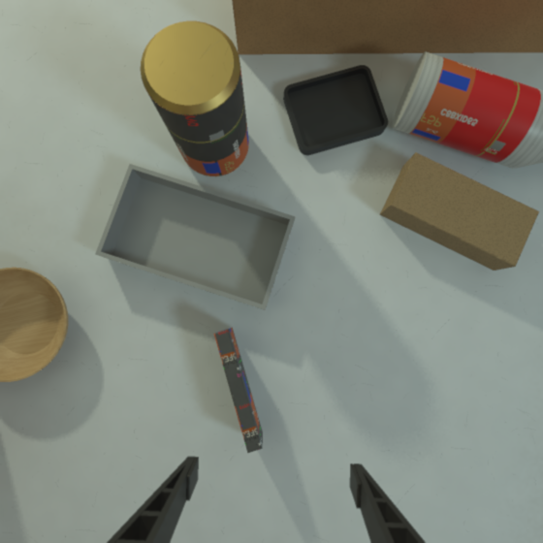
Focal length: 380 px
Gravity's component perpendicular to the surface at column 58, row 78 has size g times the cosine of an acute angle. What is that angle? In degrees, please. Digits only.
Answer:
0
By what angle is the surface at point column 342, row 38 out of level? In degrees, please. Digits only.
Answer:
90
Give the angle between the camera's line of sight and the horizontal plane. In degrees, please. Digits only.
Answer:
84
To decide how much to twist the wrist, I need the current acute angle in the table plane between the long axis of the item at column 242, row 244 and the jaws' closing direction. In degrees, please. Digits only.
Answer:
16
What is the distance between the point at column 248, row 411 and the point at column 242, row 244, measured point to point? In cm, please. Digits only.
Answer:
14.6
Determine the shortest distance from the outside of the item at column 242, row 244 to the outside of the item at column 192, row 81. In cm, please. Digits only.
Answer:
1.7
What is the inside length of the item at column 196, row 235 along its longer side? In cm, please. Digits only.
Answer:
14.7
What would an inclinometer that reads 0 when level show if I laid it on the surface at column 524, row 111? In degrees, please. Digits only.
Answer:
13
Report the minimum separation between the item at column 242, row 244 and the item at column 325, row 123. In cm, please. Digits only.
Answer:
6.8
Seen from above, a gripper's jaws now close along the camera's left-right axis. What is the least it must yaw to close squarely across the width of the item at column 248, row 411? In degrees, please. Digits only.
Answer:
21
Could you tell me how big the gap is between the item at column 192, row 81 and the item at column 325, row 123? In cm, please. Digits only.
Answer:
4.4
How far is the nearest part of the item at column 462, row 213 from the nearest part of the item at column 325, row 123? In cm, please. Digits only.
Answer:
3.8
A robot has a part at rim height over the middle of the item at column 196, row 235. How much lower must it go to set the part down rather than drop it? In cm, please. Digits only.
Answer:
2.3
